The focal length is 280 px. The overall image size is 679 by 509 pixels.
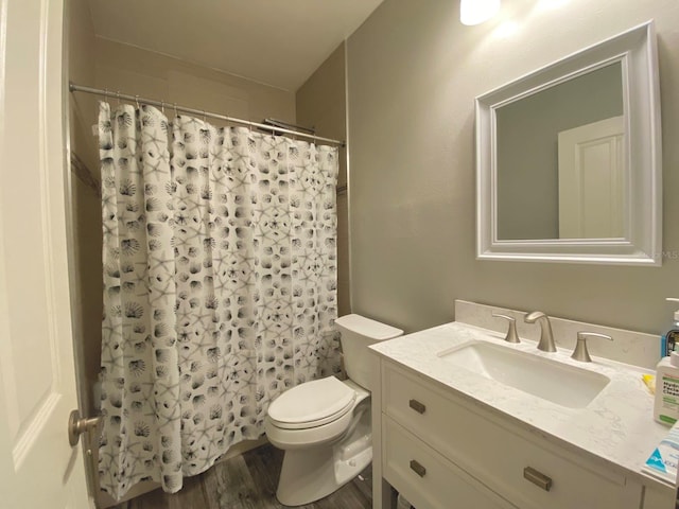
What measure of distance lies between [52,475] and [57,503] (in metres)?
0.06

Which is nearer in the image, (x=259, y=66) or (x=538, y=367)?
(x=538, y=367)

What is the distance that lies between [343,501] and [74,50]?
8.06 ft

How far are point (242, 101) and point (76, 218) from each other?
153cm

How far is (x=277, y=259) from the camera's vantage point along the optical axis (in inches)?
69.8

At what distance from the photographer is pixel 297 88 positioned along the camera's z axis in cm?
245

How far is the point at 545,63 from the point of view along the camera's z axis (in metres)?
1.00

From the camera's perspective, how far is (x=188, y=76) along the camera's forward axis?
2.06 metres

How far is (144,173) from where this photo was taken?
132 centimetres

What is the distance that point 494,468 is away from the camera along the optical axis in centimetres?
70

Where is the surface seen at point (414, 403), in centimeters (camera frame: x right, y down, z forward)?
(24, 48, 90)

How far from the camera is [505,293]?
3.74 ft

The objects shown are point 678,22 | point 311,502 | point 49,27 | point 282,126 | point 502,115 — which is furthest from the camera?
point 282,126

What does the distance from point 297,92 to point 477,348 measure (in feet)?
7.98

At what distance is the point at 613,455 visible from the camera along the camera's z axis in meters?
0.52

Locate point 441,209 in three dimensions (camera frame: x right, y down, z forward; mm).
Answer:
(495, -218, 1365)

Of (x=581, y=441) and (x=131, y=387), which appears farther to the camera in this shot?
(x=131, y=387)

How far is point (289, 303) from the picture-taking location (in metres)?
1.81

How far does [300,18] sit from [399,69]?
0.71 metres

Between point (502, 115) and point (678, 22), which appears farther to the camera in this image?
point (502, 115)

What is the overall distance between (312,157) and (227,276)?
3.09 feet

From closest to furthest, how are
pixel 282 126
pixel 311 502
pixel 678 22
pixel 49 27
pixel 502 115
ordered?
pixel 49 27
pixel 678 22
pixel 502 115
pixel 311 502
pixel 282 126

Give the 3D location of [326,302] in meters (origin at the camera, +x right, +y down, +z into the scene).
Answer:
(-0.09, 0.34, 1.97)
